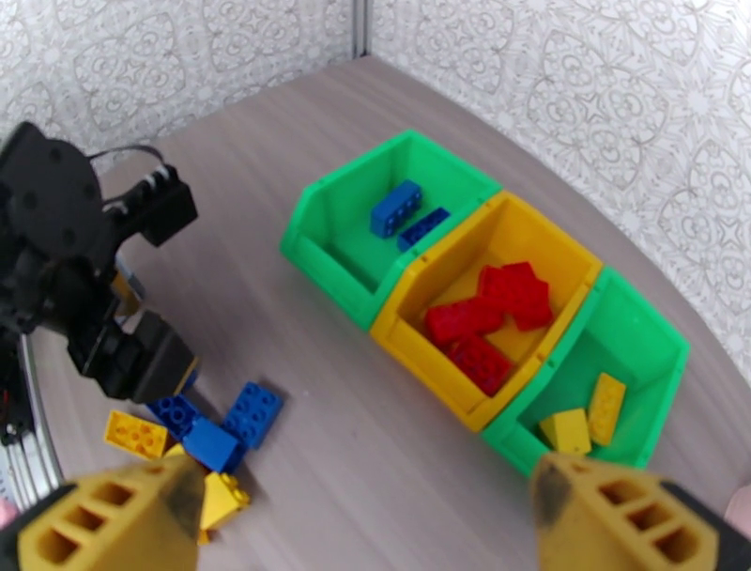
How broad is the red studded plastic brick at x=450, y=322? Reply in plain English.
Side to side, the width of the red studded plastic brick at x=450, y=322 is about 2.9 centimeters.

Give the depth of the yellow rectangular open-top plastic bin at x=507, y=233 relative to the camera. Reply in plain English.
The z-distance from the camera to the yellow rectangular open-top plastic bin at x=507, y=233 is 37.0 centimeters.

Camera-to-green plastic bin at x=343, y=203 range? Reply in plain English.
The green plastic bin at x=343, y=203 lies at roughly 37.8 centimeters from the camera.

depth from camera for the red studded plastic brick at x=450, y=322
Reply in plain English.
From the lens, the red studded plastic brick at x=450, y=322 is about 33.1 centimeters away.

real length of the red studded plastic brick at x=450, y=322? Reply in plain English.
The longest side of the red studded plastic brick at x=450, y=322 is approximately 6.3 centimeters.

